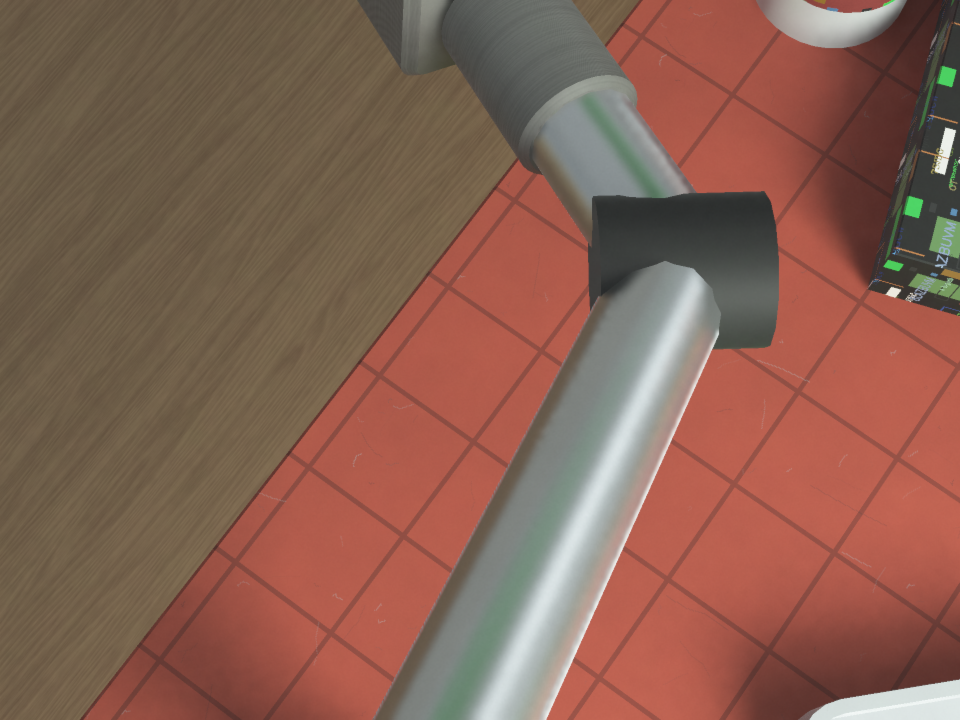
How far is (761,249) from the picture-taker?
54.0 centimetres

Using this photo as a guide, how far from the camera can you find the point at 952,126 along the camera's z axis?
82.2 cm

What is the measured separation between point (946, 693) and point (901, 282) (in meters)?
0.21

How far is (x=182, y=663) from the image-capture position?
0.80m

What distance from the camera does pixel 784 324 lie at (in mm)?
851

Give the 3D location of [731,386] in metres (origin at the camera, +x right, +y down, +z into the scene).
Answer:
(0.129, 0.014, 0.842)

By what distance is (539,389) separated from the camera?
2.761 ft

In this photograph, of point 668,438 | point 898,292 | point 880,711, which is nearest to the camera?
point 668,438

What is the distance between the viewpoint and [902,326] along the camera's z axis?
851 millimetres

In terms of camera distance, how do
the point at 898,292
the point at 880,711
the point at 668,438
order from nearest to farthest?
the point at 668,438 < the point at 880,711 < the point at 898,292

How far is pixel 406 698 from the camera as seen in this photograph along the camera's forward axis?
42.5 cm

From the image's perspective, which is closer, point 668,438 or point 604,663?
point 668,438

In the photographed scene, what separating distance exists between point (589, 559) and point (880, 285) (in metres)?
0.43

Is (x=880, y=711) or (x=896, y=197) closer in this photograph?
(x=880, y=711)

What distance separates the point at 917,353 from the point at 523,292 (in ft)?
0.68

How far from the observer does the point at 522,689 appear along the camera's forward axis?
16.98 inches

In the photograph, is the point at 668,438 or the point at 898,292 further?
the point at 898,292

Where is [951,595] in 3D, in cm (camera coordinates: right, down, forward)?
(23.3, 11.7, 81.2)

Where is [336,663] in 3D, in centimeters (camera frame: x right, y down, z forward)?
(-7.0, 14.8, 80.2)

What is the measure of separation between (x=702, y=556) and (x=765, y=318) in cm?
29.4

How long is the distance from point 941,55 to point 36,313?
107.2 cm

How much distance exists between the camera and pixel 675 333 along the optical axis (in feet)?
1.71

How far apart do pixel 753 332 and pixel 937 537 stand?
318 millimetres
